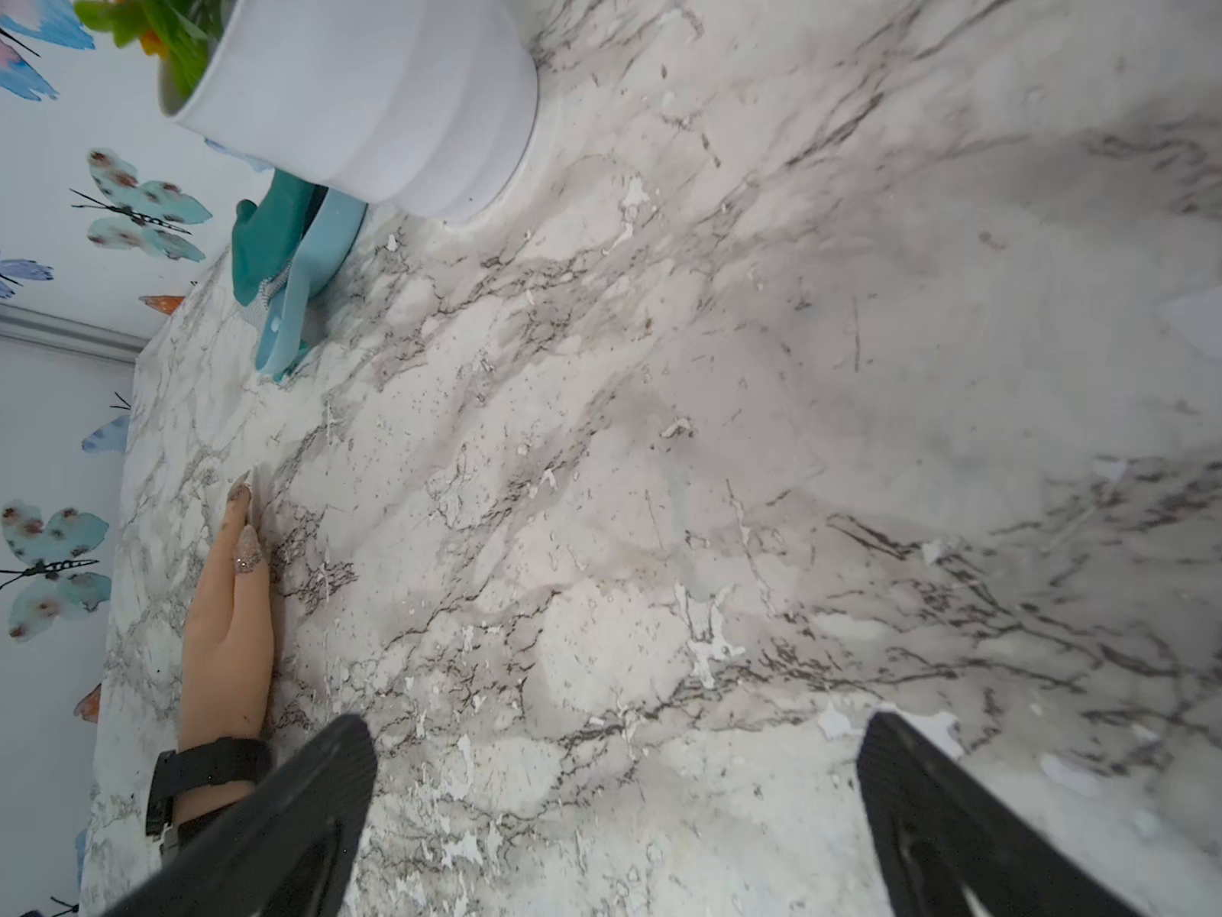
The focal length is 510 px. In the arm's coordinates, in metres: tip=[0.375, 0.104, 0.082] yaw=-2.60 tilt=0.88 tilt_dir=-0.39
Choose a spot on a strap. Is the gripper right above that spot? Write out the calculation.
Strap: at (228, 759)
Going straight down, the gripper lands at: (751, 680)
Gap right in the image ≈ -0.298 m
Gap up in the image ≈ -0.070 m
Image right, in the arm's axes = (cos(yaw), sin(yaw)) = (cos(-2.60), sin(-2.60)) = (-0.857, -0.516)
Image up, in the arm's axes = (-sin(yaw), cos(yaw)) = (0.516, -0.857)
Move = gap right × image right + gap up × image up = -0.298 × (-0.857, -0.516) + (-0.070) × (0.516, -0.857) = (0.219, 0.214) m
Target = tip + move = (0.375, 0.104) + (0.219, 0.214) = (0.594, 0.318) m
Length of the move = √(0.219² + 0.214²) = 0.306 m
Lined up (within 0.02 m)? 0.306 ≥ 0.02, so no
